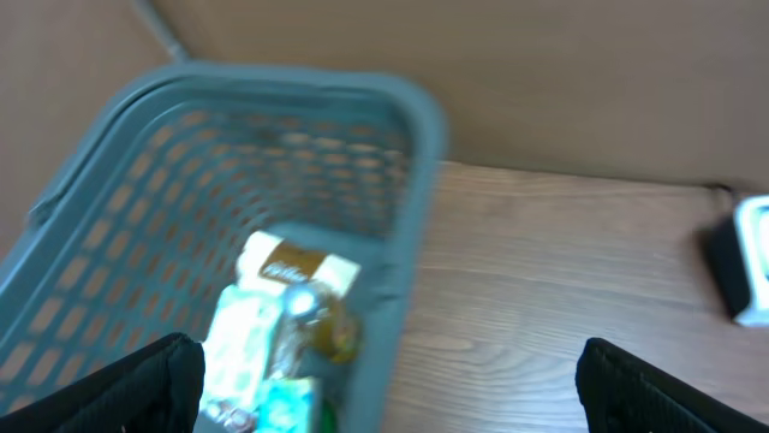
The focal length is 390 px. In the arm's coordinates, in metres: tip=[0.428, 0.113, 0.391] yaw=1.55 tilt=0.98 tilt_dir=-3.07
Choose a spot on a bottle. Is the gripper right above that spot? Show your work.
Bottle: at (327, 324)
Spot straight below the gripper: (431, 420)
Gap right in the image ≈ -0.089 m
Gap up in the image ≈ 0.075 m
Image right, in the arm's axes = (cos(yaw), sin(yaw)) = (cos(1.55), sin(1.55)) = (0.021, 1.000)
Image up, in the arm's axes = (-sin(yaw), cos(yaw)) = (-1.000, 0.021)
Move = gap right · image right + gap up · image up = -0.089 · (0.021, 1.000) + 0.075 · (-1.000, 0.021) = (-0.077, -0.087) m
Goal = tip + move = (0.428, 0.113) + (-0.077, -0.087) = (0.351, 0.026) m
Length of the move = √((-0.077)² + (-0.087)²) = 0.116 m
Lined up (within 0.02 m)? 0.116 ≥ 0.02, so no
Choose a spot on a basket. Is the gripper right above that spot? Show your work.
Basket: at (231, 150)
Spot straight below the gripper: (431, 420)
Gap right in the image ≈ -0.197 m
Gap up in the image ≈ 0.254 m
Image right, in the arm's axes = (cos(yaw), sin(yaw)) = (cos(1.55), sin(1.55)) = (0.021, 1.000)
Image up, in the arm's axes = (-sin(yaw), cos(yaw)) = (-1.000, 0.021)
Move = gap right · image right + gap up · image up = -0.197 · (0.021, 1.000) + 0.254 · (-1.000, 0.021) = (-0.258, -0.192) m
Goal = tip + move = (0.428, 0.113) + (-0.258, -0.192) = (0.170, -0.079) m
Length of the move = √((-0.258)² + (-0.192)²) = 0.322 m
Lined up (within 0.02 m)? 0.322 ≥ 0.02, so no
